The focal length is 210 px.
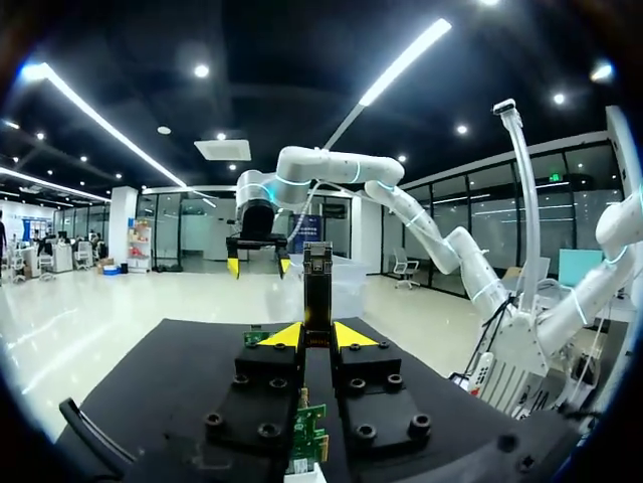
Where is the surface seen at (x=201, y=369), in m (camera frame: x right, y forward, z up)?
(-0.258, 0.335, -0.263)

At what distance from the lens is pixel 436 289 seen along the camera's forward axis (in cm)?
448.8

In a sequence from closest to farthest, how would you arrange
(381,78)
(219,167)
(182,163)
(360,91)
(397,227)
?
(381,78)
(360,91)
(182,163)
(219,167)
(397,227)

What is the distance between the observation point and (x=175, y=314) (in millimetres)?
2281

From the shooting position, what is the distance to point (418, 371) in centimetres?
36.5

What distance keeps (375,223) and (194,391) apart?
5.787 m

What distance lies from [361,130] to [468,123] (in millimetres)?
1696

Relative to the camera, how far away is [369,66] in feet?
5.125

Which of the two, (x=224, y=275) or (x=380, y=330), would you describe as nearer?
(x=380, y=330)

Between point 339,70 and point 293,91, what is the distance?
63.0 centimetres

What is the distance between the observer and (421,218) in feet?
2.291

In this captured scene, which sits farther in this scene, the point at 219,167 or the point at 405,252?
the point at 405,252

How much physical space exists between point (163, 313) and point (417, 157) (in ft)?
16.680

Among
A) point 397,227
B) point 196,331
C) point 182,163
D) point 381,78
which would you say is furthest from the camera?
point 397,227

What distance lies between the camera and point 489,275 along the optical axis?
54.7cm

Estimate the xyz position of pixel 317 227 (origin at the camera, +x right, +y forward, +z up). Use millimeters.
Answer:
(-144, 5485, 447)

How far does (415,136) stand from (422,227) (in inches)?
116.95

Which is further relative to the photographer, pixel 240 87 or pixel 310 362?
pixel 240 87

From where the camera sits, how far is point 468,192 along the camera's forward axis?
3.475 meters

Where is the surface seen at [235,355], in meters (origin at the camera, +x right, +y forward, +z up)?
(-0.210, 0.425, -0.264)

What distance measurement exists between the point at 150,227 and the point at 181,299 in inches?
122.18

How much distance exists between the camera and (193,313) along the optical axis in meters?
2.455

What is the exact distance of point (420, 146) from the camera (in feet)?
10.360
